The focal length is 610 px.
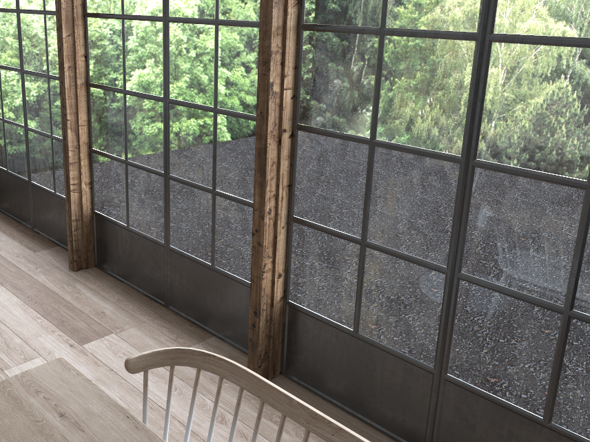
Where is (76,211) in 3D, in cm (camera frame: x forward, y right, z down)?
(400, -146, -6)

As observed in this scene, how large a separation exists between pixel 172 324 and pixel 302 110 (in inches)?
62.0

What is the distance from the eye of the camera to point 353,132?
2.50 meters

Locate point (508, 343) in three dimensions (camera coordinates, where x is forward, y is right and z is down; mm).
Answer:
(2262, 762, 434)

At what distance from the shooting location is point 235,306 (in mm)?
3259

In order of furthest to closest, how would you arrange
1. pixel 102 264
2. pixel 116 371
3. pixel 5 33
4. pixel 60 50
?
pixel 5 33
pixel 102 264
pixel 60 50
pixel 116 371

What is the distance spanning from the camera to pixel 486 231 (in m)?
2.22

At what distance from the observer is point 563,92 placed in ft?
6.35

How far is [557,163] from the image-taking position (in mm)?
2000

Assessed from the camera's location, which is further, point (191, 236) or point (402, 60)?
point (191, 236)

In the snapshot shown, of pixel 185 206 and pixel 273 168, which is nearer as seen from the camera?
pixel 273 168

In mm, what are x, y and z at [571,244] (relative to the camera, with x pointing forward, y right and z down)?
(2033, 892, 72)

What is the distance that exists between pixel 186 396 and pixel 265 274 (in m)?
0.69

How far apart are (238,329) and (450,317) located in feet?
4.21

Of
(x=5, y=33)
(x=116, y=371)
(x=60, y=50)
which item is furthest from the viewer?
(x=5, y=33)

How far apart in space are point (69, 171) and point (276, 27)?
202cm

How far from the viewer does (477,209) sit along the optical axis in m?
2.22

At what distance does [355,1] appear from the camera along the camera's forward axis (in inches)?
92.7

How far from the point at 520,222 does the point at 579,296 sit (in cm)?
29

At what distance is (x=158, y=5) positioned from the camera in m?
3.16

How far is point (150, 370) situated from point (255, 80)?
1.54 meters

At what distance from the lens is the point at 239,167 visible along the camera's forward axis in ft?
9.86

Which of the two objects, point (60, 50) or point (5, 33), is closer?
point (60, 50)
